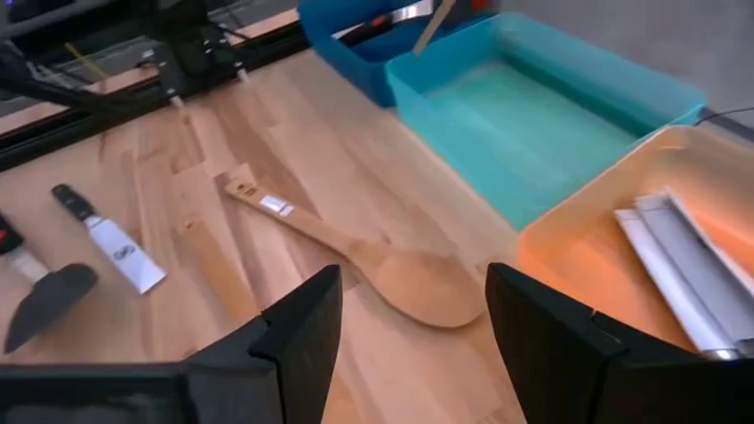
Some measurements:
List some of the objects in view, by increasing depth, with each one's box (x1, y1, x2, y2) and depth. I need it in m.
white rectangular object: [615, 210, 735, 352]; 0.252 m
white rectangular object: [635, 188, 754, 357]; 0.266 m
wooden spoon: [226, 179, 484, 329]; 0.309 m
orange plastic bin: [518, 126, 754, 351]; 0.317 m
wooden stick: [179, 219, 260, 323]; 0.338 m
black spatula: [0, 214, 98, 353]; 0.338 m
knife with black handle: [52, 184, 166, 294]; 0.382 m
wooden stick: [226, 179, 361, 257]; 0.398 m
blue plastic bin: [388, 13, 706, 230]; 0.439 m
blue plastic bin: [298, 0, 429, 107]; 0.446 m

